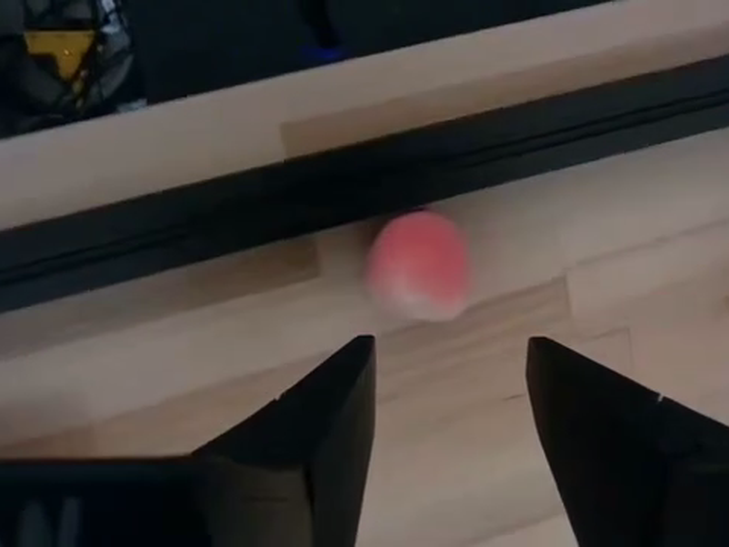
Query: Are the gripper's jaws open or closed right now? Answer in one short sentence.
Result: The gripper's jaws are open.
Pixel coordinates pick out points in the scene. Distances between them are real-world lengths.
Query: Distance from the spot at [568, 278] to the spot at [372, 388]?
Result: 89mm.
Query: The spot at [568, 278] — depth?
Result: 154mm.
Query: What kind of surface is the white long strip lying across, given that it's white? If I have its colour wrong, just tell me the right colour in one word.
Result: Black
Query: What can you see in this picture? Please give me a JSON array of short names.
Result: ["round pinkish-red object", "black gripper jaws", "long black strip", "light wooden surface"]
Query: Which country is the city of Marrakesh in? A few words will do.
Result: It's in Morocco.
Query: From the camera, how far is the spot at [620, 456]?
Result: 65mm.
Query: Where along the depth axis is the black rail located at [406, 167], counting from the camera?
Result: 131mm.
